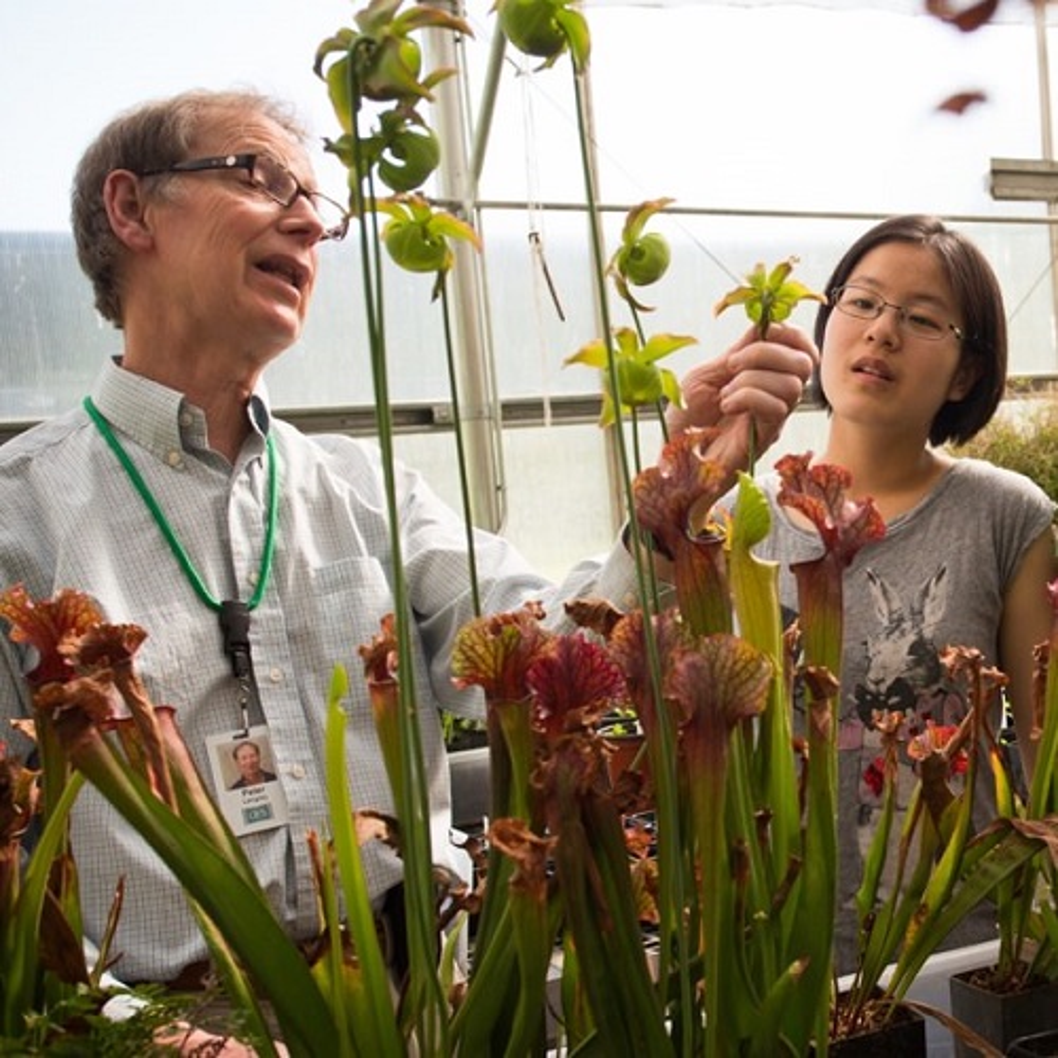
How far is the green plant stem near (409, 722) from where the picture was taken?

41.6 in

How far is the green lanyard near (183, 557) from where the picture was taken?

65.8 in

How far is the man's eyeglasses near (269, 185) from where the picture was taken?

68.7 in

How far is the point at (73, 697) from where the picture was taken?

39.8 in

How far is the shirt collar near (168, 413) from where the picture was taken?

67.5 in

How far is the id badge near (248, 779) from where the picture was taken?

64.4 in

